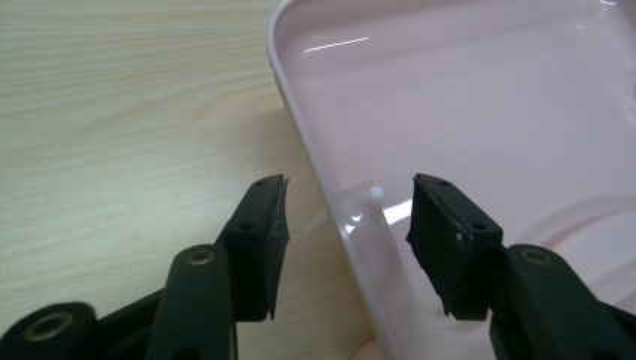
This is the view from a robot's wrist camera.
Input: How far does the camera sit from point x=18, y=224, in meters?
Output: About 0.173 meters from the camera.
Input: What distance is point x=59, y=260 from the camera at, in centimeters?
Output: Around 17.5 centimeters.
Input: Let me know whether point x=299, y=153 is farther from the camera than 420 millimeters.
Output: No.
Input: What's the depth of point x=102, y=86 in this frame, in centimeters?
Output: 19.2 centimeters from the camera.
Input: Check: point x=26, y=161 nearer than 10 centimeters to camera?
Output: No.
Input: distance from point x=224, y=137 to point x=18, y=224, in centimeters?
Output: 11.7 centimeters
